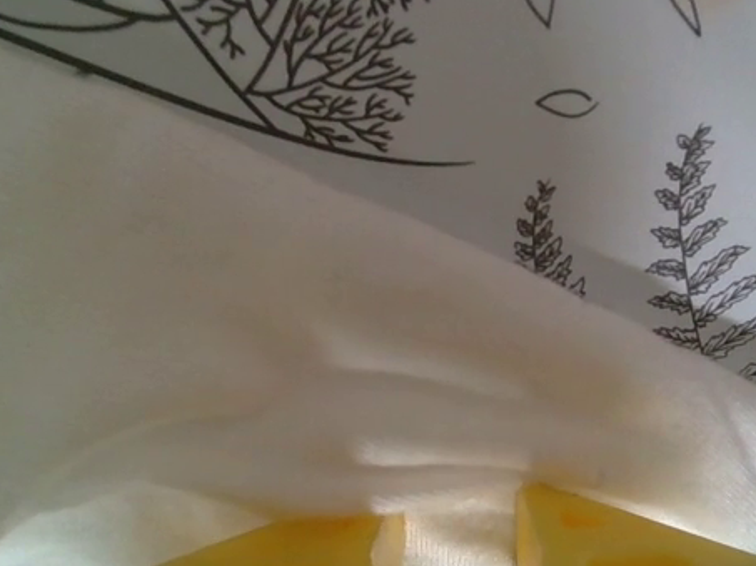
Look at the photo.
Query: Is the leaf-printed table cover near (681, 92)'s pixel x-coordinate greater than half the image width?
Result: Yes
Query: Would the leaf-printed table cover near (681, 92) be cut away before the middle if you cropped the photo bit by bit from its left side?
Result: No
